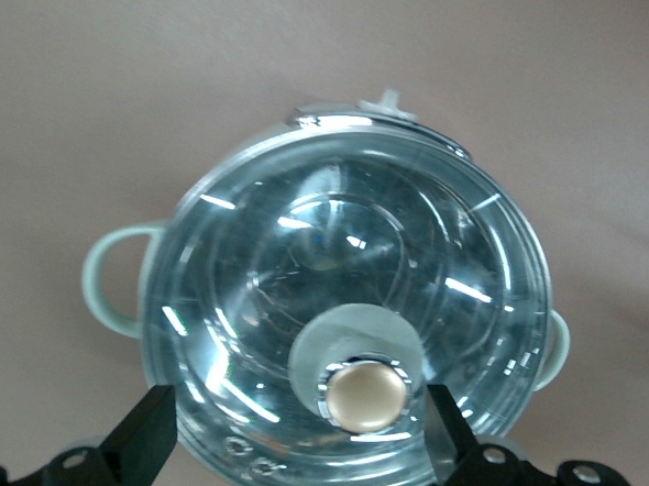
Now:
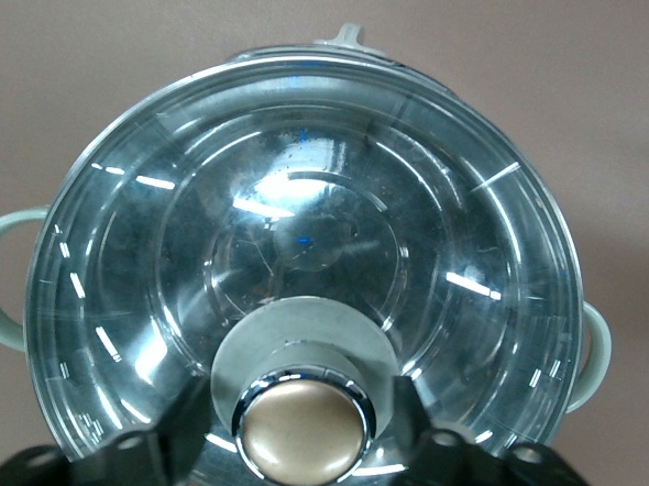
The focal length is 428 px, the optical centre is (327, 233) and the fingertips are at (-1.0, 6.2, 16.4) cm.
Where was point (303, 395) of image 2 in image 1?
[368, 372]
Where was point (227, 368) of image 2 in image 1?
[305, 353]
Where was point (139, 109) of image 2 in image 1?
[242, 161]
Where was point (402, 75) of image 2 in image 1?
[429, 141]
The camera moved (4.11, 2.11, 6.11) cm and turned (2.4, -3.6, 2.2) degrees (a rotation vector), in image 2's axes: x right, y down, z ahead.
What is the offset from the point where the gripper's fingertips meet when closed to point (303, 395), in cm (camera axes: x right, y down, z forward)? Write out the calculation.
In image 1: (368, 372)
Lens distortion: small
Corrected for the turn = (368, 372) rotated by (-2.4, 3.6, -2.2) degrees = (402, 391)
Shift in x = 402 − 303 = 99 px
Pixels from centre = 402 − 327 = 75 px
Depth = (focal length × move right − pixels from centre × move ahead) / shift = (428 × 4.11 − 75 × 6.11) / 99 = (1759.08 − 458.25) / 99 = 1300.83 / 99 = 13.1 cm
Right of the camera = (x − centre x) × depth / focal length = (303 − 327) × 13.1 / 428 = -0.7 cm
Down from the camera = (y − centre y) × depth / focal length = (395 − 233) × 13.1 / 428 = 5.0 cm
Offset = (right, down, depth) − fingertips = (-0.7, 5.0, 13.1) − (-1.0, 6.2, 16.4) = (0.3, -1.2, -3.3) cm
Would closing now pinch that exact spot? maybe
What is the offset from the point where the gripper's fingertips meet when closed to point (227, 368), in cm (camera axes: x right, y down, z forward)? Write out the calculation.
In image 1: (305, 353)
Lens distortion: small
Corrected for the turn = (305, 353) rotated by (-2.4, 3.6, -2.2) degrees = (337, 373)
Shift in x = 337 − 227 = 110 px
Pixels from centre = 337 − 327 = 10 px
Depth = (focal length × move right − pixels from centre × move ahead) / shift = (428 × 4.11 − 10 × 6.11) / 110 = (1759.08 − 61.1) / 110 = 1697.98 / 110 = 15.4 cm
Right of the camera = (x − centre x) × depth / focal length = (227 − 327) × 15.4 / 428 = -3.6 cm
Down from the camera = (y − centre y) × depth / focal length = (368 − 233) × 15.4 / 428 = 4.9 cm
Offset = (right, down, depth) − fingertips = (-3.6, 4.9, 15.4) − (-1.0, 6.2, 16.4) = (-2.6, -1.3, -1.0) cm
Would closing now pinch that exact spot? maybe
